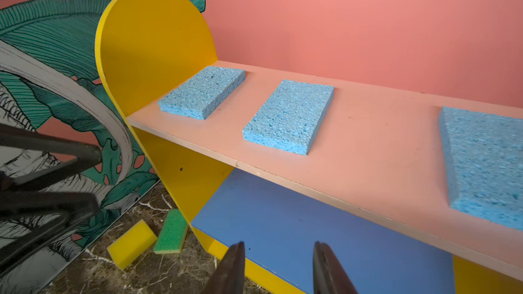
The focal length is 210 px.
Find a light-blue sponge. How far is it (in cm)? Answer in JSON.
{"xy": [513, 185], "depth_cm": 15.4}
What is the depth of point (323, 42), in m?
0.516
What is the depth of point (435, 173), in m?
0.186
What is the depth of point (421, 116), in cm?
24.4
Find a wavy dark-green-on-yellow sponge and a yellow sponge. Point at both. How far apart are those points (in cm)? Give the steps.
Wavy dark-green-on-yellow sponge: pixel (170, 241), depth ~ 56.4 cm
Yellow sponge: pixel (135, 241), depth ~ 56.1 cm
Difference in the image plane ~ 9.4 cm
Depth difference = 56.4 - 56.1 = 0.3 cm
Straight-line distance = sqrt(difference in the image plane**2 + depth difference**2) = sqrt(9.4**2 + 0.3**2) = 9.4 cm
